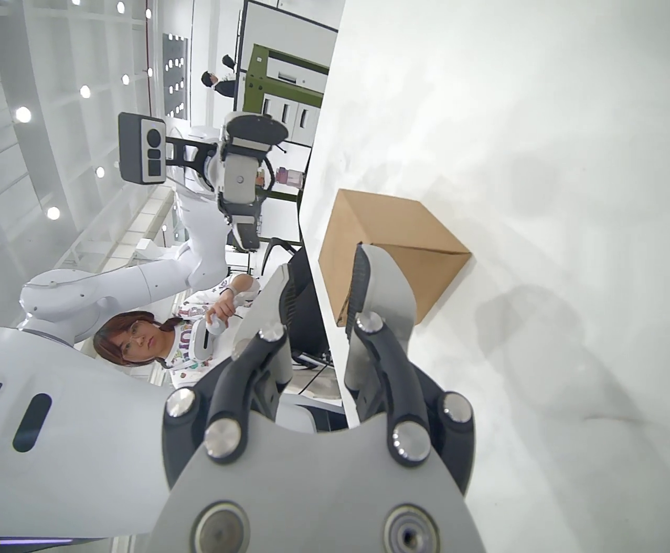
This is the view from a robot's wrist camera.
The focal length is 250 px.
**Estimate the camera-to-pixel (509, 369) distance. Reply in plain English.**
Roughly 15.0 cm from the viewpoint.

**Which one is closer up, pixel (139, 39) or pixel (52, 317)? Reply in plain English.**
The nearer one is pixel (52, 317).

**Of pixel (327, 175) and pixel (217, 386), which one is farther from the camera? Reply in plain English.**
Pixel (327, 175) is the farther one.

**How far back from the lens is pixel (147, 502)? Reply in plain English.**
Approximately 31.0 cm.

